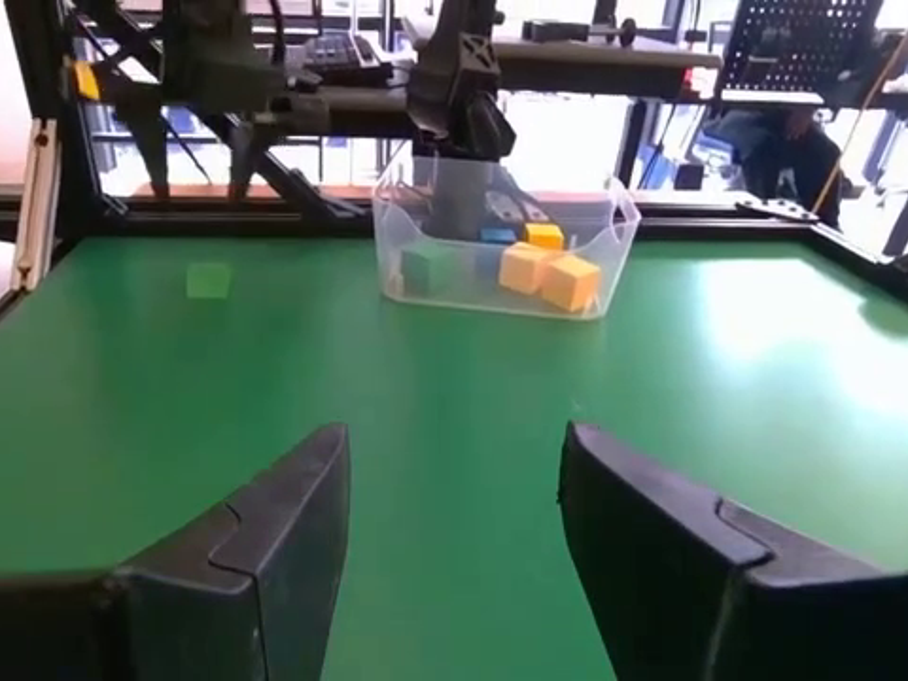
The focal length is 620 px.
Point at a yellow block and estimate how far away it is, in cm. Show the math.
Position in the image: (523, 267)
Edge pixels: (518, 289), (532, 246)
Span in pixels = √((532 − 518)² + (289 − 246)²) = 45 px
Real span ≈ 3.4 cm
Depth = focal length × real span ÷ span in pixels = 620 × 3.4 ÷ 45 = 46.8 cm
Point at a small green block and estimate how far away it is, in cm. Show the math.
Position in the image: (430, 258)
Edge pixels: (400, 267), (456, 267)
Span in pixels = 456 − 400 = 56 px
Real span ≈ 4.4 cm
Depth = focal length × real span ÷ span in pixels = 620 × 4.4 ÷ 56 = 48.7 cm
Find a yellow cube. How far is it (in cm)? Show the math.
Position in the image: (572, 275)
Edge pixels: (546, 272), (596, 294)
Span in pixels = √((596 − 546)² + (294 − 272)²) = 55 px
Real span ≈ 4.3 cm
Depth = focal length × real span ÷ span in pixels = 620 × 4.3 ÷ 55 = 48.5 cm
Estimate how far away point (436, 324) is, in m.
0.459
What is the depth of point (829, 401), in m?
0.393
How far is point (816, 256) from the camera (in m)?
0.615
